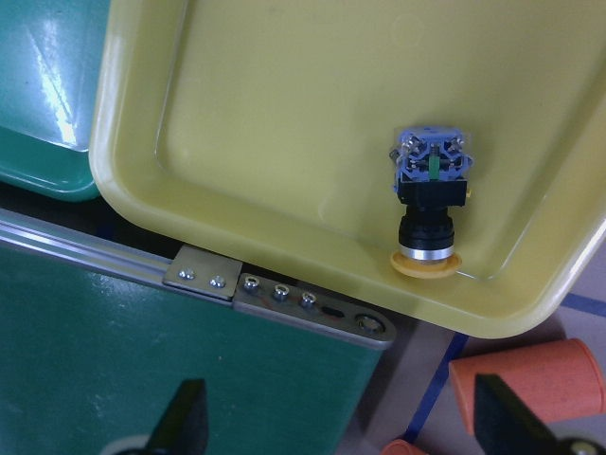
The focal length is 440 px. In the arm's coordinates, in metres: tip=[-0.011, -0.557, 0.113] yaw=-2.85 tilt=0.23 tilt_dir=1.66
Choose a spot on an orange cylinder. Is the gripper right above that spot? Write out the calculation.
Orange cylinder: at (556, 378)
Spot straight below the gripper: (333, 293)
Error right in the image ≈ 0.133 m
Error up in the image ≈ -0.068 m
Image right, in the arm's axes = (cos(yaw), sin(yaw)) = (cos(-2.85), sin(-2.85)) = (-0.958, -0.287)
Image up, in the arm's axes = (-sin(yaw), cos(yaw)) = (0.287, -0.958)
Move = error right × image right + error up × image up = 0.133 × (-0.958, -0.287) + (-0.068) × (0.287, -0.958) = (-0.147, 0.027) m
Target = tip + move = (-0.011, -0.557) + (-0.147, 0.027) = (-0.158, -0.530) m
Distance to move = √((-0.147)² + 0.027²) = 0.149 m
Lined up (within 0.02 m)? 0.149 ≥ 0.02, so no
